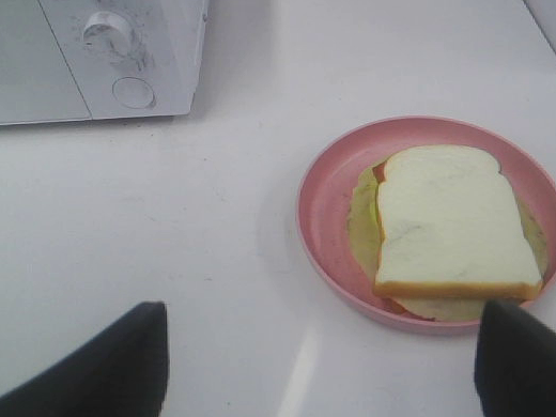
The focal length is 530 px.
> The white microwave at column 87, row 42 is on the left or the right of the end effector?
Left
> I'd like to know the vertical offset, gripper frame, from my fingers' line to the white microwave. No need to be exact.
Up: 37 millimeters
> Based on this wrist cam shot, is the pink plate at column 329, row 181 left of where the TCP is now?
Nope
> What distance along the pointing axis separates the jaws from the pink plate? No need to be exact.
Approximately 335 millimeters
